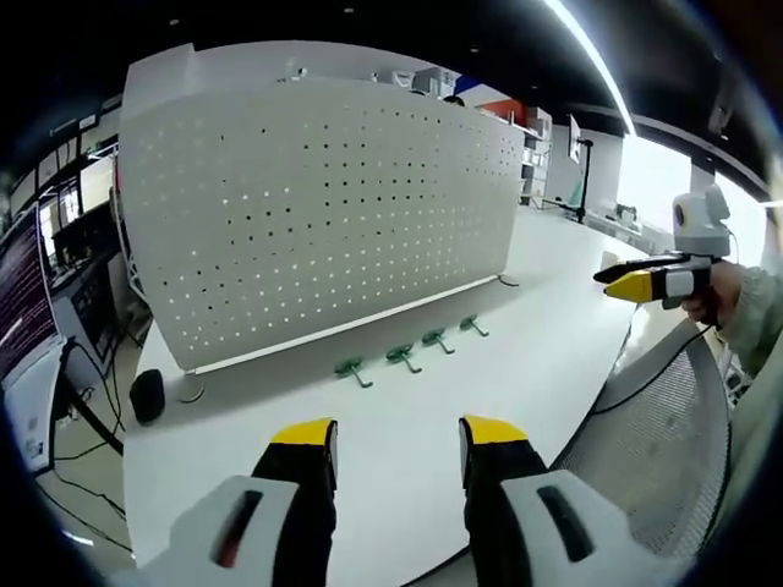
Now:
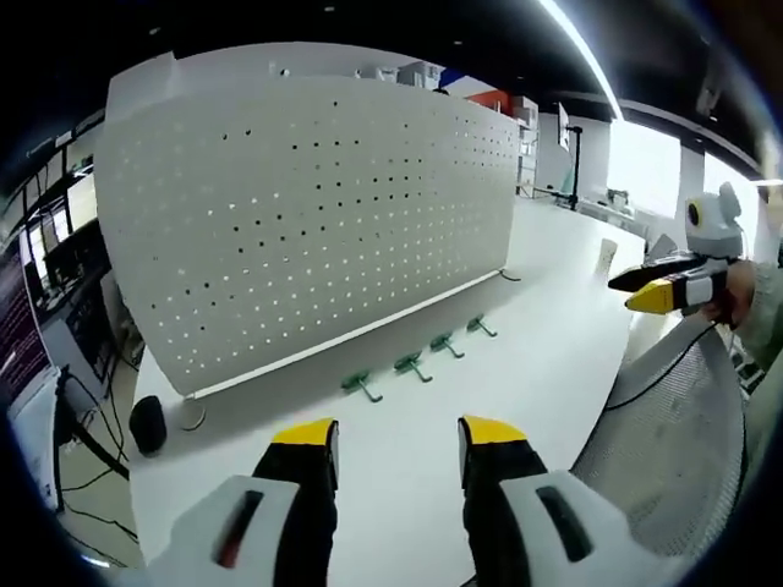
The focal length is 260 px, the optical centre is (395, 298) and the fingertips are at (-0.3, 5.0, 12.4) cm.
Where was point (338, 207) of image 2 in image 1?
[343, 204]
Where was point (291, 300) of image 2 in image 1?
[294, 287]
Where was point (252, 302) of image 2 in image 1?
[258, 287]
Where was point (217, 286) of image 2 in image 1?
[226, 270]
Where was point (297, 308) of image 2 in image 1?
[300, 296]
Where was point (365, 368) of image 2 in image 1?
[358, 356]
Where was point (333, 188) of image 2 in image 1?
[340, 187]
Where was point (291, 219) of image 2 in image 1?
[299, 213]
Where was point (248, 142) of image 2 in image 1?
[263, 139]
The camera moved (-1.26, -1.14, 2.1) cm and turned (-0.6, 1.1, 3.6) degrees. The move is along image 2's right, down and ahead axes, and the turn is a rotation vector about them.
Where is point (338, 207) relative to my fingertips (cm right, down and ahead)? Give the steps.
Same point in image 1: (343, 204)
Lens distortion: small
Corrected for the turn = (343, 204) rotated by (0.6, -1.1, -3.6) degrees = (332, 204)
Shift in x = 332 - 338 = -6 px, too small to triangulate
Depth by eye ≈ 29.7 cm
Right of the camera ≈ -7.0 cm
Down from the camera ≈ -11.2 cm
From the fingertips = (right, down, depth) - fingertips = (-7.0, -11.2, 29.7) - (-0.3, 5.0, 12.4) = (-6.7, -16.2, 17.3) cm
Between the fingers? no
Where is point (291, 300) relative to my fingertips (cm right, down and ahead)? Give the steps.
Same point in image 1: (294, 287)
Lens distortion: small
Corrected for the turn = (294, 287) rotated by (0.6, -1.1, -3.6) degrees = (288, 291)
Shift in y = 291 - 300 = -9 px, too small to triangulate
Depth by eye ≈ 31.3 cm
Right of the camera ≈ -13.3 cm
Down from the camera ≈ 0.2 cm
From the fingertips = (right, down, depth) - fingertips = (-13.3, 0.2, 31.3) - (-0.3, 5.0, 12.4) = (-13.0, -4.8, 18.9) cm
Between the fingers? no
